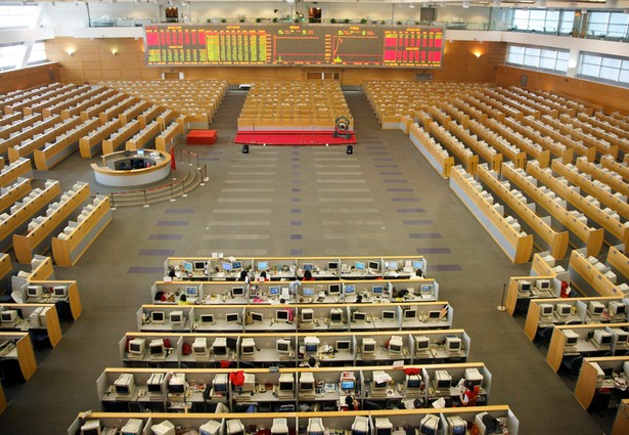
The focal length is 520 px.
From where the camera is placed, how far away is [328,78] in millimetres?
39469

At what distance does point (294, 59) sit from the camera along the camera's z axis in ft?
119

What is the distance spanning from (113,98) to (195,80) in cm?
800

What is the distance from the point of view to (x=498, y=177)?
21766mm

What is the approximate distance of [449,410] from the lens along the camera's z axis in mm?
8836

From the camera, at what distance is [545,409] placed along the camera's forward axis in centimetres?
1026

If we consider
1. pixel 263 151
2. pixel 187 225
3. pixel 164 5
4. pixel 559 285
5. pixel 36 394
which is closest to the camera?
pixel 36 394

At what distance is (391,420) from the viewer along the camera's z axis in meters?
8.81

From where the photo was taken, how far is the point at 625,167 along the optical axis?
20.1 metres

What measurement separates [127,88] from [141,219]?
64.7 feet

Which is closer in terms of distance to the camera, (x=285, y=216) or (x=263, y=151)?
(x=285, y=216)

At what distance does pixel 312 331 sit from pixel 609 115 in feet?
82.6

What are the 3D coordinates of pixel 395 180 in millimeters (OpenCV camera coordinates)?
(3463, -1578, 22422)

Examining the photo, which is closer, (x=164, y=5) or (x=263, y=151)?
(x=263, y=151)

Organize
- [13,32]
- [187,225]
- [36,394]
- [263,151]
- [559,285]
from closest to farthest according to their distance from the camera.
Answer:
[36,394] < [559,285] < [187,225] < [263,151] < [13,32]

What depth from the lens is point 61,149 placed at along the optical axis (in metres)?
23.5

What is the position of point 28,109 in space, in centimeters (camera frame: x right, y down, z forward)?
(-1505, -570, 2750)

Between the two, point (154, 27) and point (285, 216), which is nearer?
point (285, 216)

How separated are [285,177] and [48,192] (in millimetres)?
9161

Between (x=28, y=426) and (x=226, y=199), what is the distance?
38.1 feet

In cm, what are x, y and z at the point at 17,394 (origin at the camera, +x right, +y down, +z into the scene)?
(-593, 354, 1045)

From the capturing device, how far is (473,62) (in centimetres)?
4034

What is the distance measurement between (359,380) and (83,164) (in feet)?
60.1
